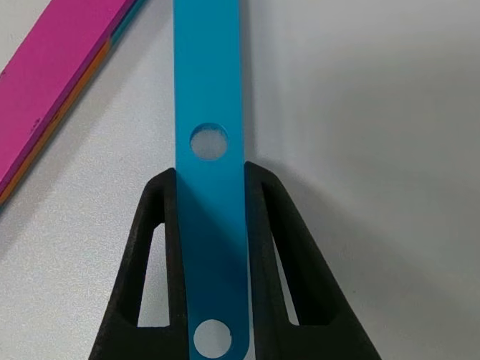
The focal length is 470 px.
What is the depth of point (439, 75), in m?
0.128
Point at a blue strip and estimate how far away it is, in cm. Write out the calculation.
Position in the image: (207, 8)
Opposite edges: (176, 157), (244, 155)
Size in the image = sqrt((244 - 176)**2 + (157 - 155)**2) = 68 px
Actual size ~ 1.8 cm
Distance from the camera = focal length * actual size / size in the image = 470 * 1.8 / 68 = 12.4 cm
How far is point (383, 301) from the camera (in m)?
0.125
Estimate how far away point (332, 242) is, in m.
0.129
